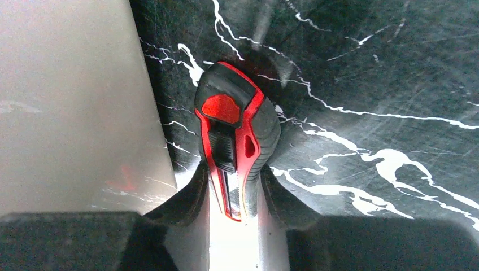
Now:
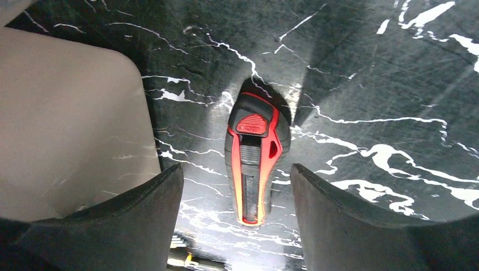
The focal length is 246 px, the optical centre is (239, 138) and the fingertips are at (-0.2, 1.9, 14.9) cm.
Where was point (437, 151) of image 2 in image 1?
[470, 170]
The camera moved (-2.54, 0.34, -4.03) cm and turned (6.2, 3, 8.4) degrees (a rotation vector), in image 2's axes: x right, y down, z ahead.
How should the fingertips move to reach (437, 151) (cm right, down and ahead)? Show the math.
Same point in image 1: (470, 170)
Lens distortion: small
Without the rotation = (470, 170) rotated by (-6.2, -3, -8.4) degrees = (453, 163)
Parallax in x = 453 - 437 = 16 px
Pixels from centre = 453 - 239 = 214 px
Depth = (focal length * move right - pixels from centre * move ahead) / parallax = (246 * (-2.54) - 214 * (-4.03)) / 16 = (-624.84 - (-862.42)) / 16 = 237.58 / 16 = 14.8 cm
Right of the camera ≈ 12.1 cm
Down from the camera ≈ 0.8 cm
From the fingertips = (right, down, depth) - fingertips = (12.1, 0.8, 14.8) - (-0.2, 1.9, 14.9) = (12.3, -1.1, -0.1) cm
Between the fingers? no
